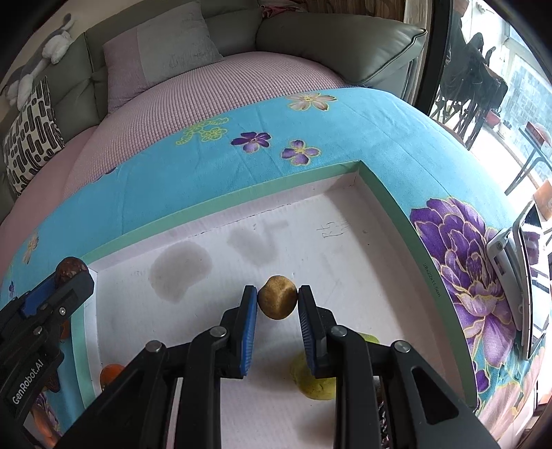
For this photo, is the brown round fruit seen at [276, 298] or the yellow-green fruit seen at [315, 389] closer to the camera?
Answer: The yellow-green fruit.
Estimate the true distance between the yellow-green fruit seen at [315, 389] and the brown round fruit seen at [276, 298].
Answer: Approx. 57 millimeters.
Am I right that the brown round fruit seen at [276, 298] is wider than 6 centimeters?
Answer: No.
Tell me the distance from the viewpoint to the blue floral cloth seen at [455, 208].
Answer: Approx. 162 millimeters.
